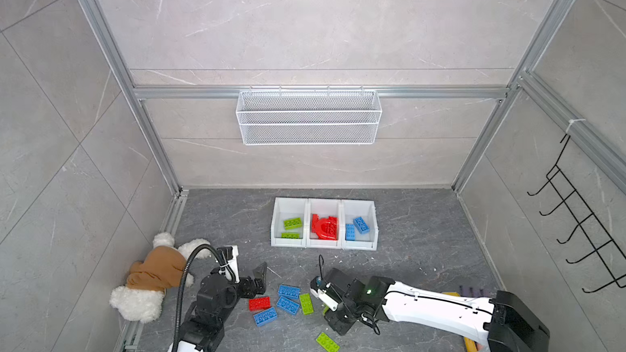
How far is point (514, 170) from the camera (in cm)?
95.9
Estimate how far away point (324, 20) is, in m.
0.796
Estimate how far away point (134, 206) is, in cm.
96.7
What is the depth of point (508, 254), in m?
0.986
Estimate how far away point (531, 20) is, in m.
0.804
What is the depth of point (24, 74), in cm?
59.5
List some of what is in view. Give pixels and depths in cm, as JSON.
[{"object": "green lego brick", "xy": [328, 344], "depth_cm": 83.2}, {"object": "blue lego brick", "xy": [350, 230], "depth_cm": 107.3}, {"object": "red lego brick", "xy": [255, 304], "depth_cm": 89.4}, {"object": "blue lego brick", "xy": [285, 304], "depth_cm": 89.9}, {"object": "green lego brick", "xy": [290, 223], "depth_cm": 108.6}, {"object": "black wire hook rack", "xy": [624, 274], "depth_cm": 58.9}]
